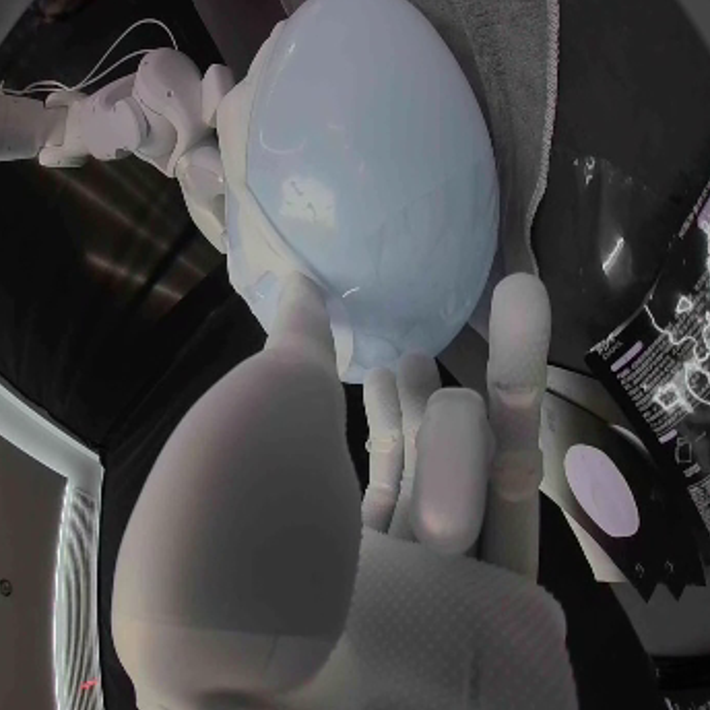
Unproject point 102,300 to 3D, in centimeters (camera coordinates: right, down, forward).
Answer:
(-97.5, -20.8, 82.0)

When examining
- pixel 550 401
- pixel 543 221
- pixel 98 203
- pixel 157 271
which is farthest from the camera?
pixel 157 271

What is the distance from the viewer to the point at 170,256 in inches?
36.68

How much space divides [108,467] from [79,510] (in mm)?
251

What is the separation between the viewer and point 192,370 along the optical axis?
112.6cm

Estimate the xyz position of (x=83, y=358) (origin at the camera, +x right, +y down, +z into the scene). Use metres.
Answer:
(-1.161, -0.030, 0.860)

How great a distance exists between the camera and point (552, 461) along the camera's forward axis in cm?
24.6

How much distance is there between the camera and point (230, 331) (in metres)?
1.152

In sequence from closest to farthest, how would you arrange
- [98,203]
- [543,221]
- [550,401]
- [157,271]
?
[543,221] < [550,401] < [98,203] < [157,271]

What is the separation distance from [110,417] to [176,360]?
18.14 inches

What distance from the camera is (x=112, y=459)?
1071 millimetres

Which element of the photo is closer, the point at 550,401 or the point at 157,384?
the point at 550,401

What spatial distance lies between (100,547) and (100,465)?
1.218 feet

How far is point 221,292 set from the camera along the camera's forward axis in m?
1.142

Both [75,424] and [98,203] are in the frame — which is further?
[75,424]

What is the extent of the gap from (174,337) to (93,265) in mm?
447

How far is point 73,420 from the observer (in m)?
0.940

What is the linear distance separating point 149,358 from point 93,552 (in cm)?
84.2

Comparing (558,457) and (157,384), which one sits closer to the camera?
(558,457)

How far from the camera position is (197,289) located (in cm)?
107.3

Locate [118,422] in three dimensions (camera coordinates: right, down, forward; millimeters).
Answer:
(-1223, 247, 1117)

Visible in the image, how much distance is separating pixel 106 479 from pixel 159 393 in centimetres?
52.0

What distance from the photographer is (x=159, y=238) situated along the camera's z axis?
0.870 meters
